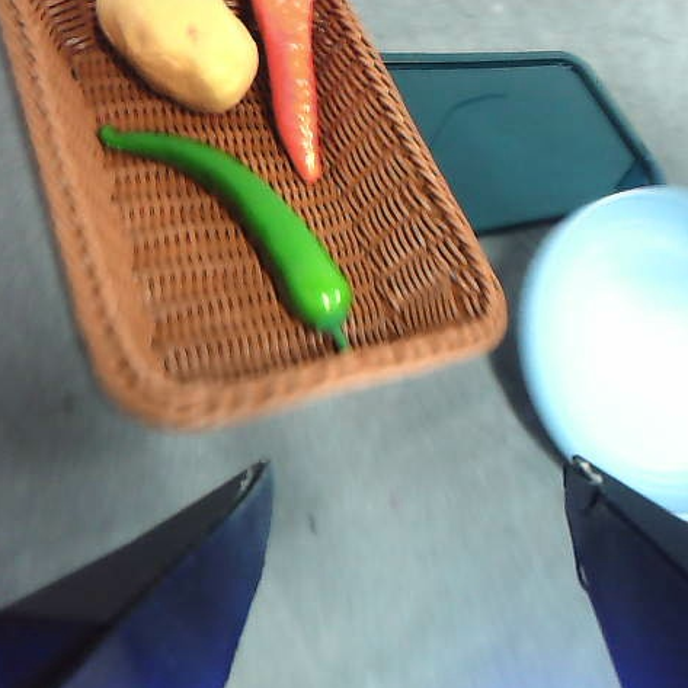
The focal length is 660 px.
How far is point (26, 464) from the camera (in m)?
0.275
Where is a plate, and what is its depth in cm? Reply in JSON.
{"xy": [672, 354], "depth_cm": 44.7}
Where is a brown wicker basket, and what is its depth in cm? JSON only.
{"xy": [90, 309], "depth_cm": 25.6}
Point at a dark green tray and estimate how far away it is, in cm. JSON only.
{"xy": [528, 134], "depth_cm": 50.5}
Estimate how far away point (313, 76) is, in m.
0.388
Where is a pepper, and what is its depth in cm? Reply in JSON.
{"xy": [253, 214], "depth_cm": 33.5}
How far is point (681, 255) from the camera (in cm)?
44.5
